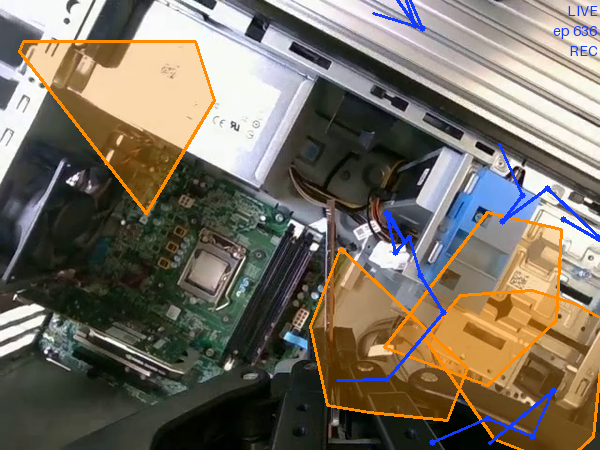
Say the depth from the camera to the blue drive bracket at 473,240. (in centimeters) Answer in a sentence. It's about 23.3 cm away.
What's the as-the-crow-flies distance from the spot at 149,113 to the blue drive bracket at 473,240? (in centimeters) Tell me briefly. roughly 22.1 cm
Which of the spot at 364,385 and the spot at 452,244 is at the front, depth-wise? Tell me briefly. Going with the spot at 364,385.
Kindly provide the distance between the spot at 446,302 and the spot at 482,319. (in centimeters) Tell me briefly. Estimated: 2.4 cm.
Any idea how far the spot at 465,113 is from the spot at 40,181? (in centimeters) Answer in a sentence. I get 27.3 cm.
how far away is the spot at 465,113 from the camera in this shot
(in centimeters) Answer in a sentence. It's about 22.2 cm away.
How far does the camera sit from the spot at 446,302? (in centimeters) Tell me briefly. About 24.2 cm from the camera.
